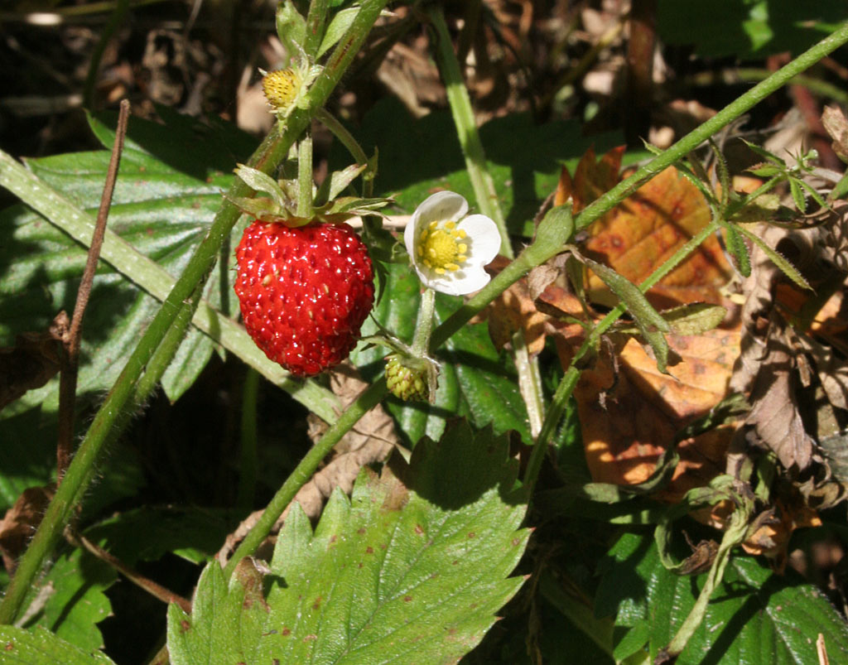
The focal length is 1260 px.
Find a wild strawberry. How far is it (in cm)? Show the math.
Position in the image: (305, 291)
Endpoints: (289, 228), (321, 370)
Span in the image = sqrt((321 - 289)^2 + (370 - 228)^2) = 146 px
Physical span ≈ 1.4 cm
Depth = focal length * physical span / span in the image = 1260 * 1.4 / 146 = 12.1 cm
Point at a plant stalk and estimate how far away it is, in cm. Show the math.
Position in the image: (468, 131)
Endpoints: (432, 10), (505, 256)
Span in the image = sqrt((505 - 432)^2 + (256 - 10)^2) = 257 px
Physical span ≈ 3.2 cm
Depth = focal length * physical span / span in the image = 1260 * 3.2 / 257 = 15.7 cm
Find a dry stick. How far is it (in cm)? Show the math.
Position in the image: (79, 310)
Endpoints: (56, 483), (124, 99)
Span in the image = sqrt((124 - 56)^2 + (483 - 99)^2) = 390 px
Physical span ≈ 4.4 cm
Depth = focal length * physical span / span in the image = 1260 * 4.4 / 390 = 14.2 cm
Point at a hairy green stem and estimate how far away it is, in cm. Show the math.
Position in the image: (593, 342)
Endpoints: (524, 482), (710, 222)
Span in the image = sqrt((710 - 524)^2 + (482 - 222)^2) = 320 px
Physical span ≈ 3.3 cm
Depth = focal length * physical span / span in the image = 1260 * 3.3 / 320 = 13.0 cm
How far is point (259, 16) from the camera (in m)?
0.21
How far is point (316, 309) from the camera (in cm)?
12.0
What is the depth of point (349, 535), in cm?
13.4
